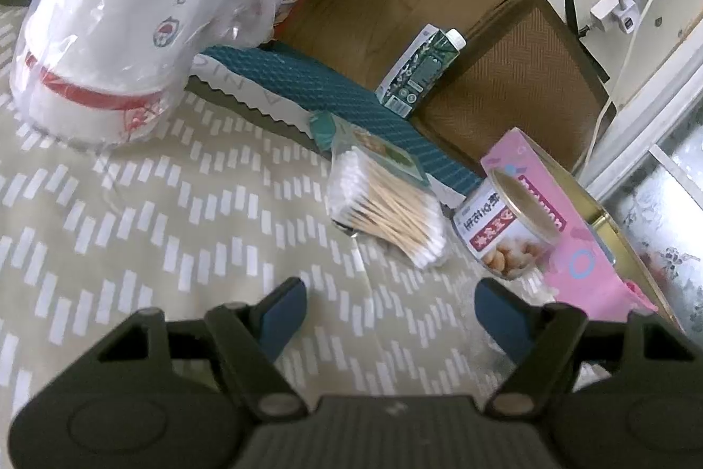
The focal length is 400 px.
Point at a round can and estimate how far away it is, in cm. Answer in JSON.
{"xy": [499, 222], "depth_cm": 29.1}
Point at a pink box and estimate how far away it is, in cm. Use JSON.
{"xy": [585, 280], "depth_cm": 32.2}
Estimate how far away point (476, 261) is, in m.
0.299
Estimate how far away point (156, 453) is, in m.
0.042
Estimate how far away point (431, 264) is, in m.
0.227
